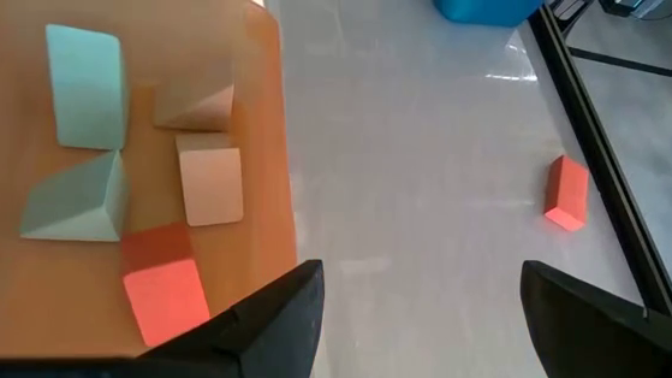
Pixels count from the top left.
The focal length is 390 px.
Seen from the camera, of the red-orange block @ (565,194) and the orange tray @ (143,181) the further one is the red-orange block.
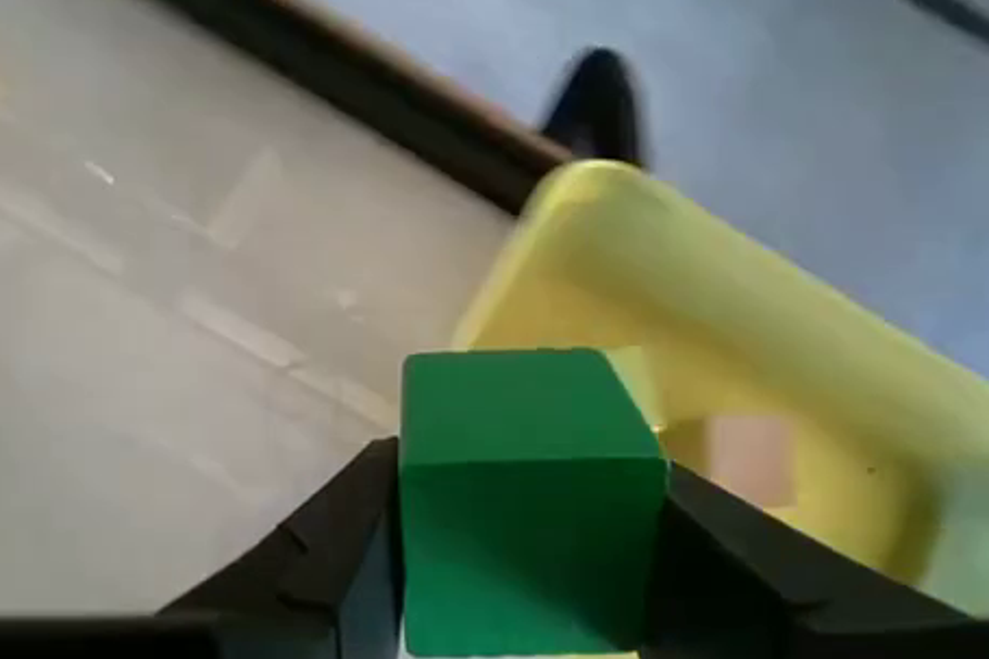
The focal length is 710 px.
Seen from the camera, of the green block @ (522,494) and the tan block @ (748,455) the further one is the tan block.
